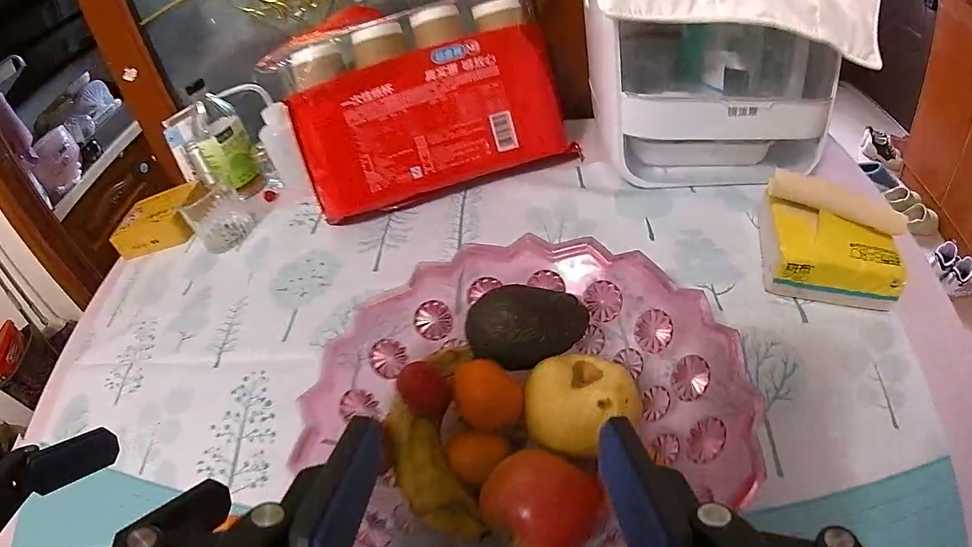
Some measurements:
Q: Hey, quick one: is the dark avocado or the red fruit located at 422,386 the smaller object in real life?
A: red fruit
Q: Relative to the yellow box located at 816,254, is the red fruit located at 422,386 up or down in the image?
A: down
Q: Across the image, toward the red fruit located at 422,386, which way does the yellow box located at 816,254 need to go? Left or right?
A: left
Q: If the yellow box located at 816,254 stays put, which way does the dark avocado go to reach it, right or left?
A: right
